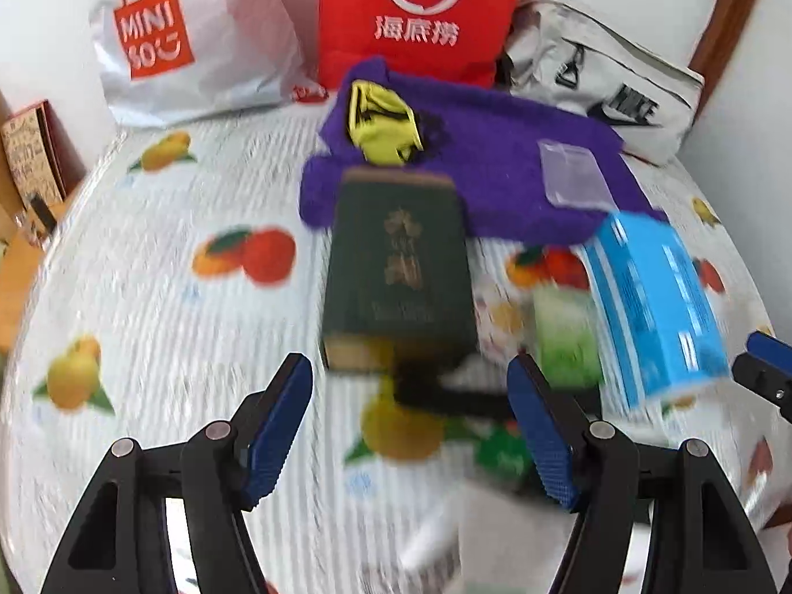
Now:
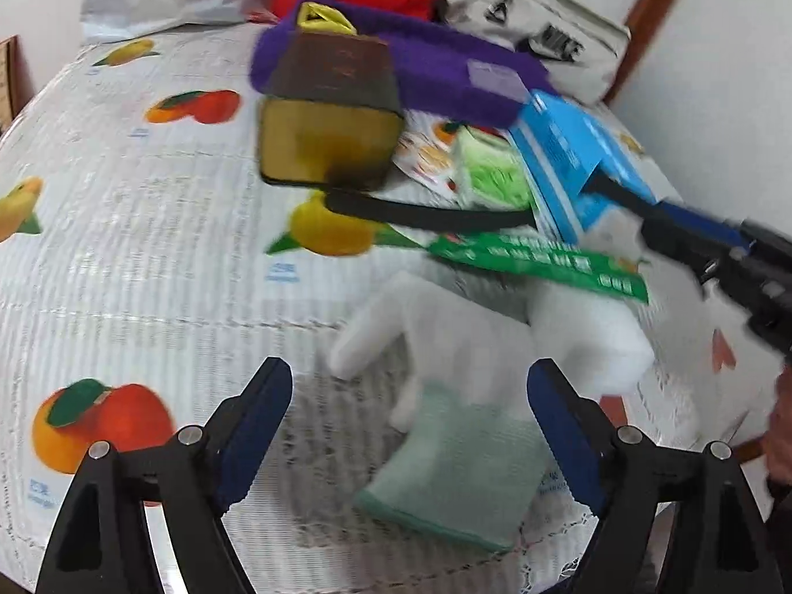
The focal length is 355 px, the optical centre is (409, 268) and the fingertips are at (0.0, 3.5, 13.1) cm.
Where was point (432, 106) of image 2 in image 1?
[504, 233]
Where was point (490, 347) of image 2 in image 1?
[530, 546]
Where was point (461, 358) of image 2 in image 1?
[502, 562]
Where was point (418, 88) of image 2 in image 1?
[487, 218]
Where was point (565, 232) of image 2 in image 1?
[629, 391]
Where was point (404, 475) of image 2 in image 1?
out of view
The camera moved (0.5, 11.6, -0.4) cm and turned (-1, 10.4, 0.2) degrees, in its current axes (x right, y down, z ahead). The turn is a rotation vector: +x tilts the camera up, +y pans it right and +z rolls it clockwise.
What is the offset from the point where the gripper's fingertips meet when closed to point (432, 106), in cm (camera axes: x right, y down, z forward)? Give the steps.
Same point in image 1: (504, 233)
Lens distortion: too large to triangulate
Depth by eye ≈ 30.0 cm
Right of the camera ≈ 2.1 cm
Down from the camera ≈ -14.9 cm
Offset = (right, down, depth) - fingertips = (2.1, -14.9, 30.0) - (0.0, 3.5, 13.1) = (2.1, -18.4, 16.9) cm
Between the fingers? no
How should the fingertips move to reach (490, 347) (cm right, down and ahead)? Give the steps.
Same point in image 1: (530, 546)
Lens distortion: too large to triangulate
Depth by eye ≈ 15.7 cm
Right of the camera ≈ 3.7 cm
Down from the camera ≈ 3.6 cm
Offset = (right, down, depth) - fingertips = (3.7, 3.6, 15.7) - (0.0, 3.5, 13.1) = (3.7, 0.1, 2.6) cm
Between the fingers? no
